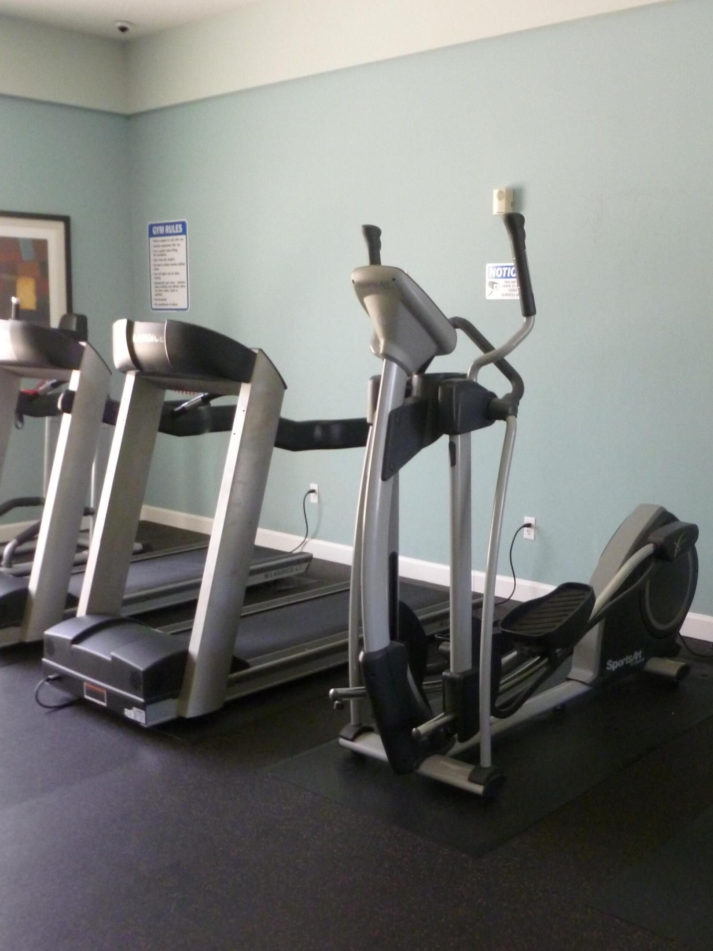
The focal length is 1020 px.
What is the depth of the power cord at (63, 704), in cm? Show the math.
Edge pixels: (45, 675), (72, 705)
True size ≈ 15.2 cm
Size in pixels = √((72 − 45)² + (705 − 675)²) = 40 px
Distance from the camera = focal length × true size ÷ size in pixels = 1020 × 15.2 ÷ 40 = 387.6 cm
